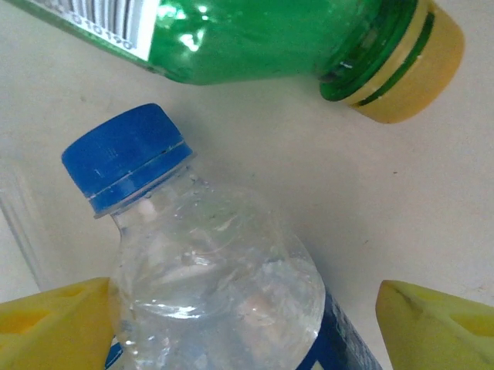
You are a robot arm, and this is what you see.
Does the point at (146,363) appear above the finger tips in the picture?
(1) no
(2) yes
1
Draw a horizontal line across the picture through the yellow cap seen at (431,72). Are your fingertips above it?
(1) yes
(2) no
2
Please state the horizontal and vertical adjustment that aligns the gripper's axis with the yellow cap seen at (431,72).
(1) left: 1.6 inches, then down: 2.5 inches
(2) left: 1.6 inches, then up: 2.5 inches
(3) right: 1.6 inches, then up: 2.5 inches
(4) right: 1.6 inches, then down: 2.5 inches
3
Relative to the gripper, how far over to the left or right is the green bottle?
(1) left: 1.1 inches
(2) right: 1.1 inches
2
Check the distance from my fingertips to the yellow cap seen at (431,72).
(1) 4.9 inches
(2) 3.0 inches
2
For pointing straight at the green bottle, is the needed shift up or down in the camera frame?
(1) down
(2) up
2
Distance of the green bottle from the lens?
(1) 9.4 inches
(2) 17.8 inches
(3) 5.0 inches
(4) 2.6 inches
4
